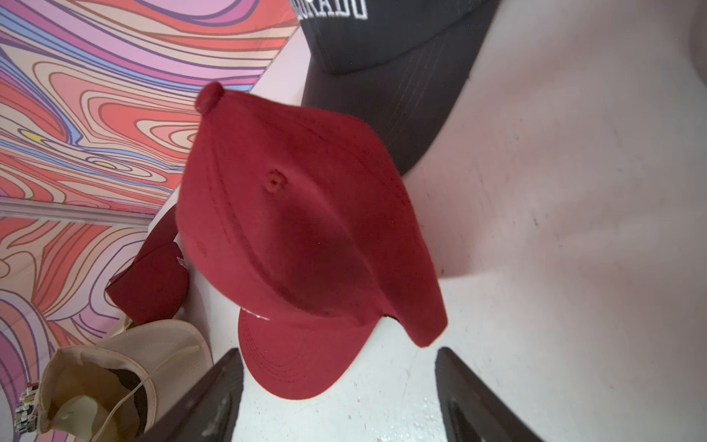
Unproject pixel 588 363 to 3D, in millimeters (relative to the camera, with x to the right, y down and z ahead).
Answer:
(104, 56, 104)

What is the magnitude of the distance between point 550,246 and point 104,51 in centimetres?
52.8

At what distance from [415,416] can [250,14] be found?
1.411ft

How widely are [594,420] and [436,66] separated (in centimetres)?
17.9

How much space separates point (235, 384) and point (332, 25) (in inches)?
7.22

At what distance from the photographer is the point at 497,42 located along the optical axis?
0.14m

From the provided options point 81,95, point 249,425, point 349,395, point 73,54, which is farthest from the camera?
point 81,95

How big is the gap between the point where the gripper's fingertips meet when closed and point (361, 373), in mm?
102

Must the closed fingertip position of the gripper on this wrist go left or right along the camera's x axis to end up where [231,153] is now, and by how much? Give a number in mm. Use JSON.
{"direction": "left", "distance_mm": 46}

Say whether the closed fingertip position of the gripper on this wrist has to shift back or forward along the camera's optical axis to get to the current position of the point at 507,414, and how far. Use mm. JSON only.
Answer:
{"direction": "back", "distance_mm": 32}

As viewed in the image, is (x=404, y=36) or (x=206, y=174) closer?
(x=206, y=174)

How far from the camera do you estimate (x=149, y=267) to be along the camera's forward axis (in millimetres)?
369

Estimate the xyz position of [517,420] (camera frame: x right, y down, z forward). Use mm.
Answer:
(44, 47, 62)

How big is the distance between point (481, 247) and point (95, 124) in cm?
63.0

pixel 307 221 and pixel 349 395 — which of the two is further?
pixel 349 395

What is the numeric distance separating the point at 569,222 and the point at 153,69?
1.674ft

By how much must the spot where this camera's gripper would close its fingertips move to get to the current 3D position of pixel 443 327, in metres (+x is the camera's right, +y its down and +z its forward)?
(0.049, -0.002, 0.025)

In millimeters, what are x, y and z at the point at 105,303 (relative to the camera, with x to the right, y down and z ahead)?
(-661, 217, 691)

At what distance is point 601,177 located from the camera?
0.355ft

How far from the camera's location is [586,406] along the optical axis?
0.10 meters

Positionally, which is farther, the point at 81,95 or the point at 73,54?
the point at 81,95

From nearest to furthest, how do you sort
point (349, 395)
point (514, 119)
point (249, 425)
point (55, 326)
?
point (514, 119), point (349, 395), point (249, 425), point (55, 326)

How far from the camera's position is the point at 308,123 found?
0.336 feet

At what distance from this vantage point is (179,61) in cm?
36.3

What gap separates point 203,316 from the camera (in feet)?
1.29

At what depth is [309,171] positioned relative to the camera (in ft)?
0.31

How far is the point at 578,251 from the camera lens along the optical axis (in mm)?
110
